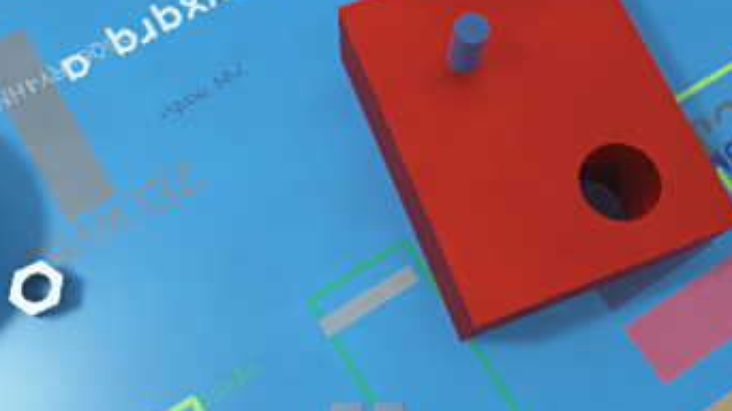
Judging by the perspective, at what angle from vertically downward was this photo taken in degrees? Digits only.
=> 18
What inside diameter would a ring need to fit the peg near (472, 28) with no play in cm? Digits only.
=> 1.3
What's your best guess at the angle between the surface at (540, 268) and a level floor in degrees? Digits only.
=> 0
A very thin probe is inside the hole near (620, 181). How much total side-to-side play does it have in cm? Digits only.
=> 3.2
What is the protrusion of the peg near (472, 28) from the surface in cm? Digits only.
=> 2.3
